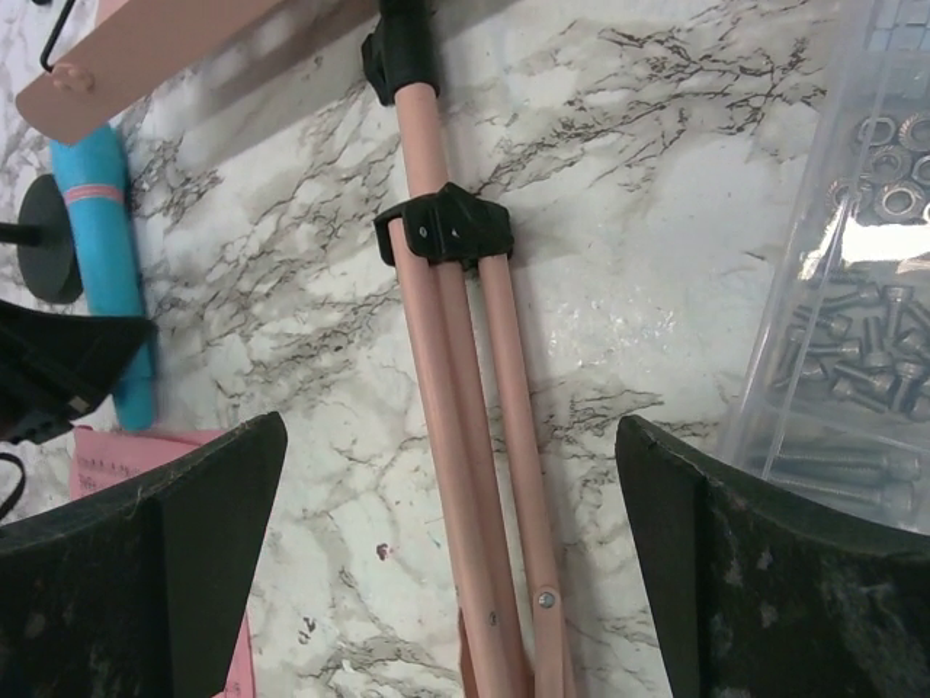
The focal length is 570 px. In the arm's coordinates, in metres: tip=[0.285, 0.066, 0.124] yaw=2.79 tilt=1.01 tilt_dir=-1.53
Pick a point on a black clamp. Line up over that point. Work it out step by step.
Black clamp: pixel (451, 226)
Spot straight below the gripper: (595, 402)
Offset right in the picture: about -0.044 m
Offset up in the picture: about 0.073 m
Picture right, in the arm's axes = (cos(yaw), sin(yaw)) = (cos(2.79), sin(2.79)) = (-0.939, 0.344)
Picture up, in the arm's axes = (-sin(yaw), cos(yaw)) = (-0.344, -0.939)
Move = offset right * picture right + offset up * picture up = -0.044 * (-0.939, 0.344) + 0.073 * (-0.344, -0.939) = (0.016, -0.084) m
Target = tip + move = (0.285, 0.066) + (0.016, -0.084) = (0.301, -0.018) m
Distance to move = sqrt(0.016^2 + (-0.084)^2) = 0.086 m
Lined up before moving (within 0.02 m)? 0.086 >= 0.02, so no
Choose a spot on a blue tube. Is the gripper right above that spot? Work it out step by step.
Blue tube: pixel (89, 167)
Spot straight below the gripper: (595, 402)
Offset right in the picture: about -0.359 m
Offset up in the picture: about 0.165 m
Picture right, in the arm's axes = (cos(yaw), sin(yaw)) = (cos(2.79), sin(2.79)) = (-0.939, 0.344)
Picture up, in the arm's axes = (-sin(yaw), cos(yaw)) = (-0.344, -0.939)
Move = offset right * picture right + offset up * picture up = -0.359 * (-0.939, 0.344) + 0.165 * (-0.344, -0.939) = (0.280, -0.278) m
Target = tip + move = (0.285, 0.066) + (0.280, -0.278) = (0.565, -0.212) m
Distance to move = sqrt(0.280^2 + (-0.278)^2) = 0.395 m
Lined up (within 0.02 m)? 0.395 >= 0.02, so no
